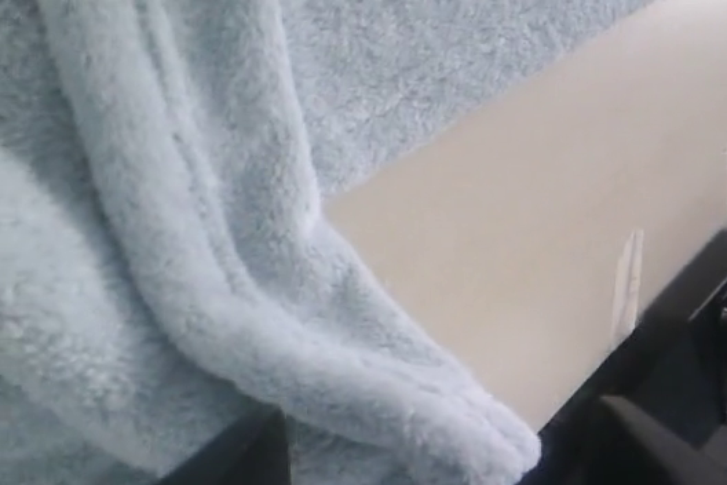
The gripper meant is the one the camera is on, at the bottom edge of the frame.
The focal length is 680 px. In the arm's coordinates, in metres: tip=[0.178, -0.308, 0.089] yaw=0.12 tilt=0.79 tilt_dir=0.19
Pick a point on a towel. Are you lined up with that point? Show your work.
Towel: at (164, 276)
Going straight down, the gripper lands at: (289, 393)
Error right in the picture ≈ -0.012 m
Error up in the picture ≈ 0.024 m
Picture right, in the arm's axes = (cos(yaw), sin(yaw)) = (cos(0.12), sin(0.12)) = (0.993, 0.120)
Picture up, in the arm's axes = (-sin(yaw), cos(yaw)) = (-0.120, 0.993)
Move = error right · picture right + error up · picture up = -0.012 · (0.993, 0.120) + 0.024 · (-0.120, 0.993) = (-0.015, 0.022) m
Target = tip + move = (0.178, -0.308) + (-0.015, 0.022) = (0.163, -0.286) m
Length of the move = √((-0.015)² + 0.022²) = 0.027 m
Lined up (within 0.02 m)? 0.027 ≥ 0.02, so no
